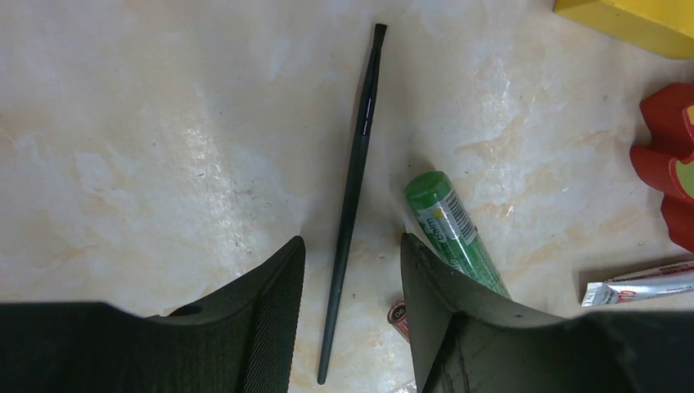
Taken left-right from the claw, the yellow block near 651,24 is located 3.5 inches to the right.
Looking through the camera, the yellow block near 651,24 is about 4.1 inches away.
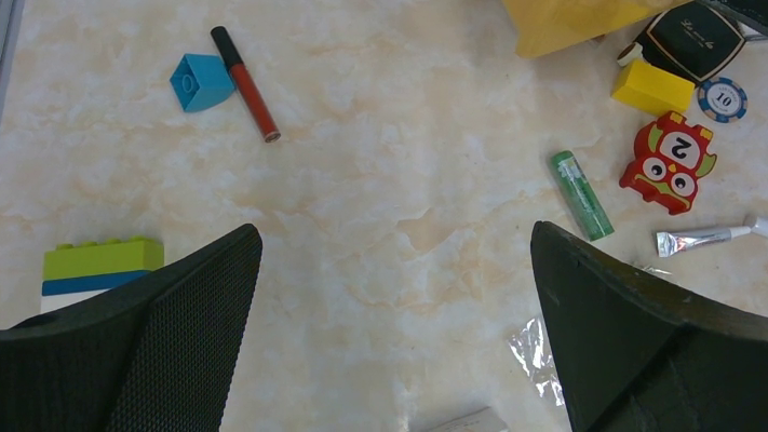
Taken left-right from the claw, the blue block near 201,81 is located 5.6 inches to the left.
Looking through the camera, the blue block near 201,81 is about 13.3 inches away.
